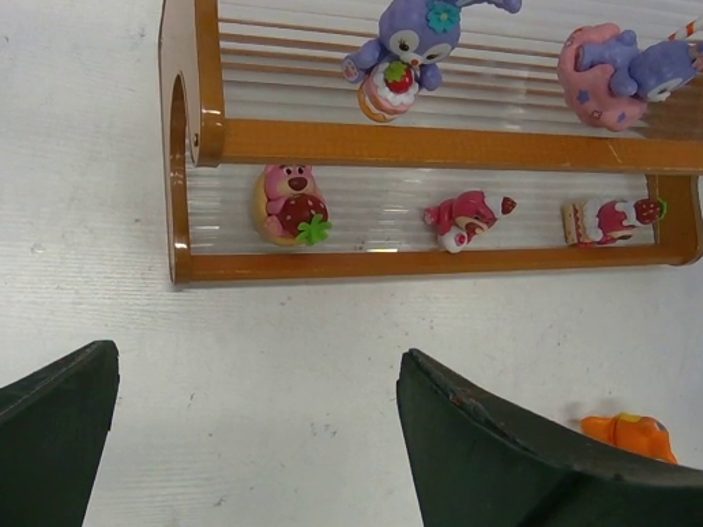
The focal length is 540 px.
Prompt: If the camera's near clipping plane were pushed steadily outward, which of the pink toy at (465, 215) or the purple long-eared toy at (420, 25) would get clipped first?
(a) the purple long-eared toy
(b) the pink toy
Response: a

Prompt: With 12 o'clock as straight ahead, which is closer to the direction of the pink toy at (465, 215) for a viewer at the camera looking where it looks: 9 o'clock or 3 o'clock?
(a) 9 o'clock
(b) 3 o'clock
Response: b

